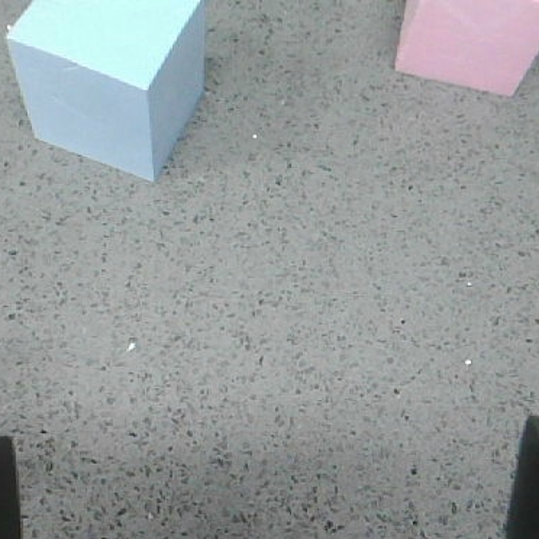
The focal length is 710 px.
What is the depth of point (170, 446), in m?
0.276
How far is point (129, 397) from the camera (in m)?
0.283
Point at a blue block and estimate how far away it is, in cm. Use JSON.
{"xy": [110, 73], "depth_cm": 27.4}
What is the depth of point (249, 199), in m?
0.328
